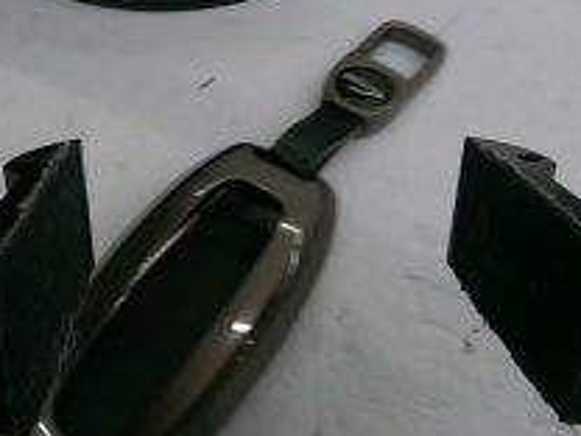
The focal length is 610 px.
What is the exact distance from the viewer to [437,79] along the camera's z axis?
177 millimetres

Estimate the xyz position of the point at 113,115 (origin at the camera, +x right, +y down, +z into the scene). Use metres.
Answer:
(-0.048, -0.028, 0.160)

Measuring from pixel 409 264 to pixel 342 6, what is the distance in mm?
89

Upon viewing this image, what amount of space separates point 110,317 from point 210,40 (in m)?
0.092

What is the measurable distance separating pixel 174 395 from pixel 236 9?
0.397ft

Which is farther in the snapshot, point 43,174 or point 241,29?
point 241,29

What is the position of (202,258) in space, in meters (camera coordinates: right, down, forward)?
(-0.020, 0.009, 0.135)

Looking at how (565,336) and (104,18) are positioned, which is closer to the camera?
(565,336)

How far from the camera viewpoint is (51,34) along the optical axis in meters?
0.174

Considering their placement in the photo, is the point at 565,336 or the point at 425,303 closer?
the point at 565,336

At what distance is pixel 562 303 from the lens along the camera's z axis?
85mm

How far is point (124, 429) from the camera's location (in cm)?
11.3

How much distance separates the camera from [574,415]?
84 mm

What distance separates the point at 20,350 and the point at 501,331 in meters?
0.071

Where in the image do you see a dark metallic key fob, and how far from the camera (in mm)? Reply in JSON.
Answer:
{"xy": [191, 325], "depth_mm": 126}

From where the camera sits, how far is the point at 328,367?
0.427 ft

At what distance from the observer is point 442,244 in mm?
149

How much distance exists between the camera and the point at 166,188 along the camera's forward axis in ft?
0.491
